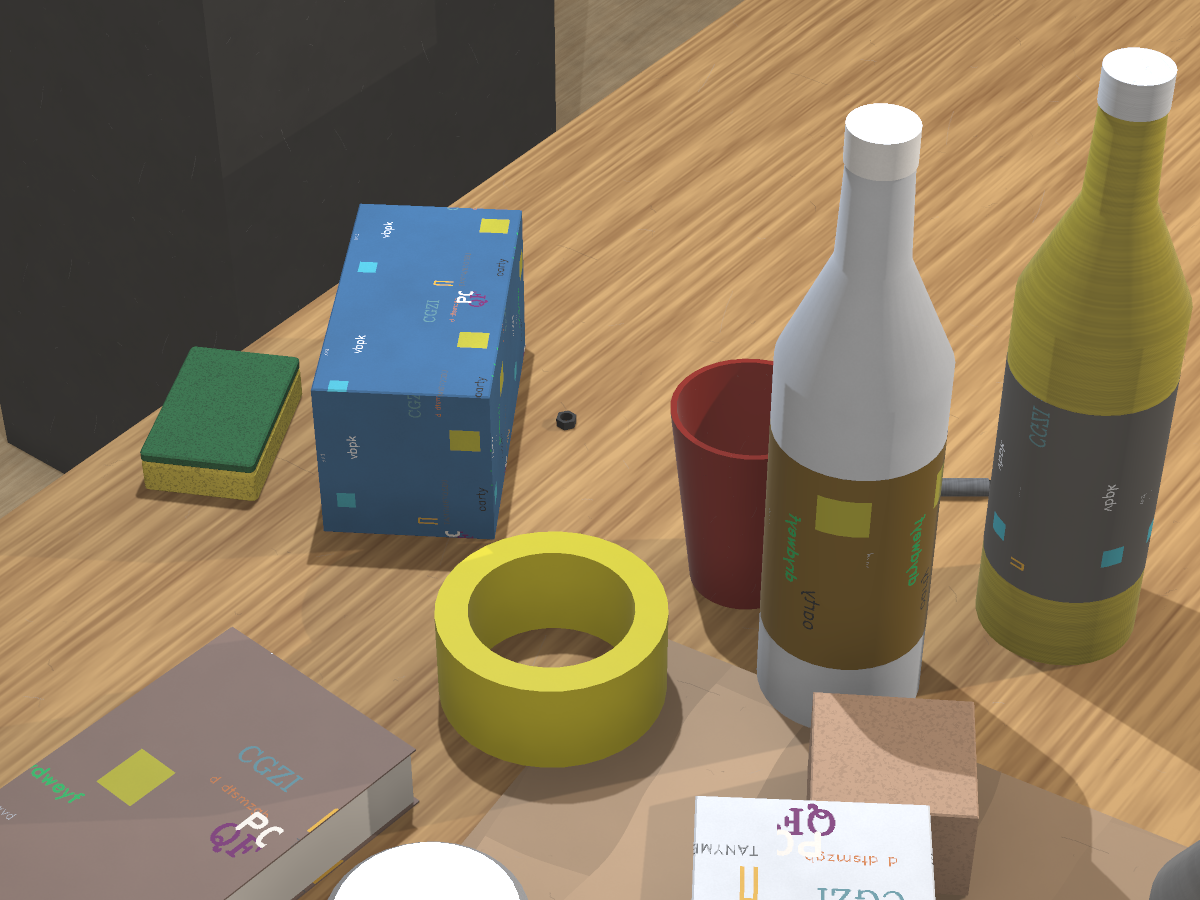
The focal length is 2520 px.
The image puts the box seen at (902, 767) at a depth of 41.9 in.
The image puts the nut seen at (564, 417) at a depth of 52.1 in.
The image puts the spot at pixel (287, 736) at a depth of 43.4 in.
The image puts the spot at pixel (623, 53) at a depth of 128.3 in.
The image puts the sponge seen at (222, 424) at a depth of 50.5 in.
